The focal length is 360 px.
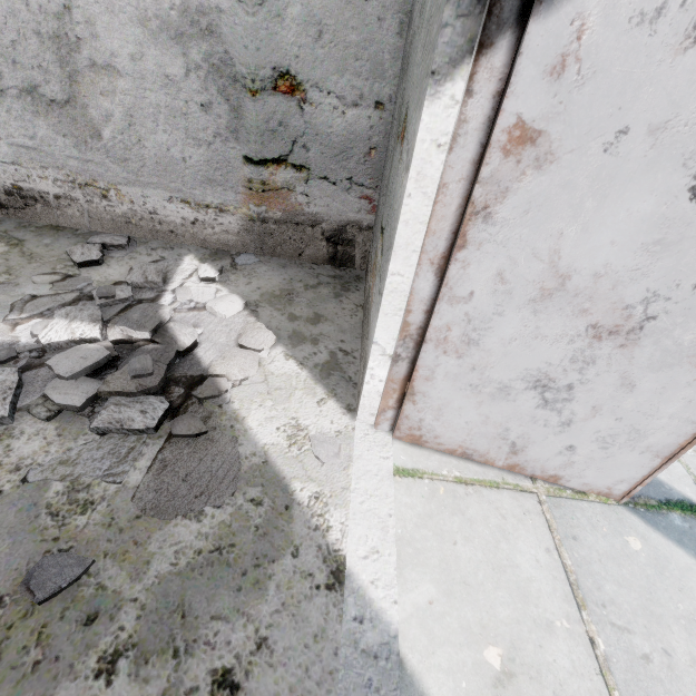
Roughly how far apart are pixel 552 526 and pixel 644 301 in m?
1.16

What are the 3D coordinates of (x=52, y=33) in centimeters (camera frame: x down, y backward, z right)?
(-211, -241, -198)

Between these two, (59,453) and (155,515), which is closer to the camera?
(155,515)

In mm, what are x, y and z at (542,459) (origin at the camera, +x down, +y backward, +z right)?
(538, -1716, 942)

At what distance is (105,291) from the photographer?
7.91 ft

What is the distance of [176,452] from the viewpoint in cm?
166

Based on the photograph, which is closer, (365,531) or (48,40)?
(365,531)

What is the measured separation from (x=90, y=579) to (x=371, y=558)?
1011 millimetres

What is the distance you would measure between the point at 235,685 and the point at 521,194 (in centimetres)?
173

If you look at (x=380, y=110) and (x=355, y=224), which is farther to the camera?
(x=355, y=224)

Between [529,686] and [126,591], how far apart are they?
1.45m

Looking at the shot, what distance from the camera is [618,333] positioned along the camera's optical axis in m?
1.26

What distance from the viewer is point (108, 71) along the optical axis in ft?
8.28

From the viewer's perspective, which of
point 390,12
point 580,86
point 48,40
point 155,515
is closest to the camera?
point 580,86

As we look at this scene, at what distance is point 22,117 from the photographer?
8.99ft

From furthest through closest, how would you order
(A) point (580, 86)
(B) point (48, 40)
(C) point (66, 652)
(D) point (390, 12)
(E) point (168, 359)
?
(B) point (48, 40) > (D) point (390, 12) > (E) point (168, 359) > (C) point (66, 652) > (A) point (580, 86)

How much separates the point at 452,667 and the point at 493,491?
0.79 m

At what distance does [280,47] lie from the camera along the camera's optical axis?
2373 mm

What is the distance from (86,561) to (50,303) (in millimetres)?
1853

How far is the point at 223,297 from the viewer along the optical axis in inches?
100

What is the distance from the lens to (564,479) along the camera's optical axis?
176 centimetres

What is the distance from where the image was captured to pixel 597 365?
1352mm

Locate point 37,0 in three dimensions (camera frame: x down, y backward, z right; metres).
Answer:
(-2.24, -2.31, -2.00)
